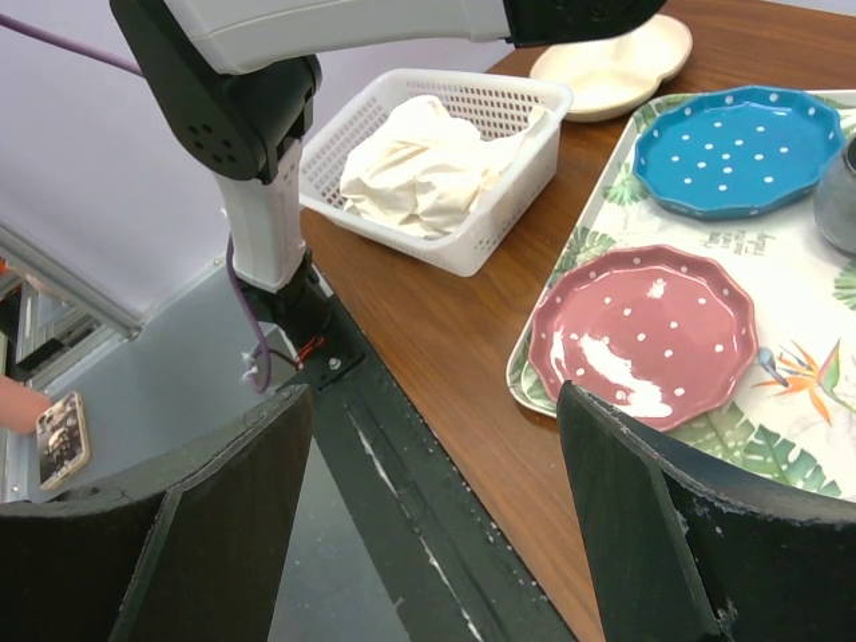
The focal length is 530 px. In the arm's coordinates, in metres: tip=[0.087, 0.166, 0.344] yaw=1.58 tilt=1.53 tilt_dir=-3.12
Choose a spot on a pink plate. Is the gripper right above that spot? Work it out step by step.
Pink plate: at (649, 327)
Where the gripper would land: (609, 597)
Gap right in the picture ~ 0.080 m
Gap up in the picture ~ 0.220 m
Picture right, in the arm's axes = (cos(yaw), sin(yaw)) = (cos(1.58), sin(1.58)) = (-0.009, 1.000)
Picture up, in the arm's axes = (-sin(yaw), cos(yaw)) = (-1.000, -0.009)
Move = gap right * picture right + gap up * picture up = 0.080 * (-0.009, 1.000) + 0.220 * (-1.000, -0.009) = (-0.221, 0.078) m
Goal = tip + move = (0.087, 0.166) + (-0.221, 0.078) = (-0.134, 0.244) m
Distance to move = sqrt((-0.221)**2 + 0.078**2) = 0.234 m
Lined up (within 0.02 m)? 0.234 >= 0.02, so no
